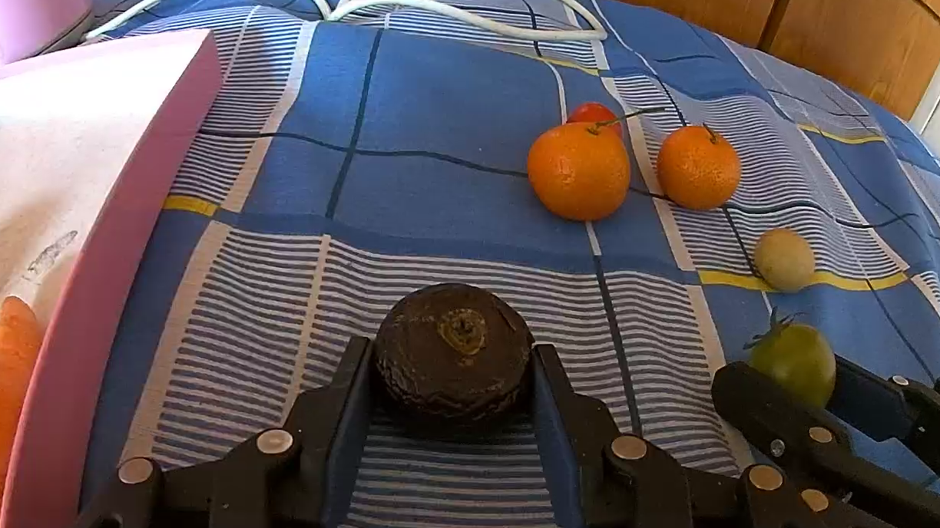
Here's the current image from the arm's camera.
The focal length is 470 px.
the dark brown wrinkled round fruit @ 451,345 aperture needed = 3.6 centimeters
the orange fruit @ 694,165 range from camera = 17.7 centimeters
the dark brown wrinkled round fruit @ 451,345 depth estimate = 10.9 centimeters
